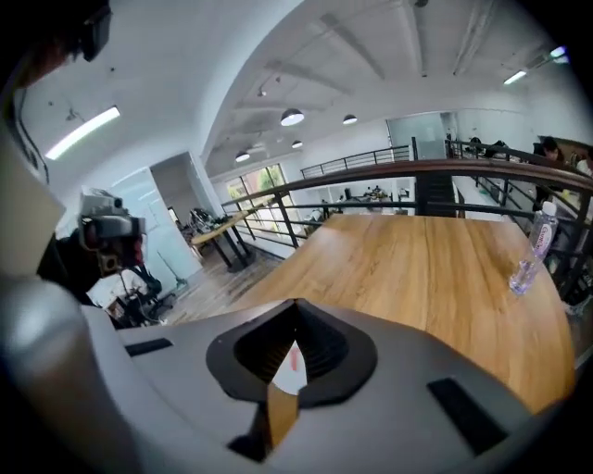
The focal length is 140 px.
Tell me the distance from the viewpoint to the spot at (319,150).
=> 543.7 centimetres
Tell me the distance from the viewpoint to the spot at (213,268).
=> 210.2 centimetres
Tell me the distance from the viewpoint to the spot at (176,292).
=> 182.2 centimetres
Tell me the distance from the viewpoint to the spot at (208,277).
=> 192.4 centimetres
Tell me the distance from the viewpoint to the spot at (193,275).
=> 216.6 centimetres
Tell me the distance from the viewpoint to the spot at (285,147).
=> 506.3 centimetres
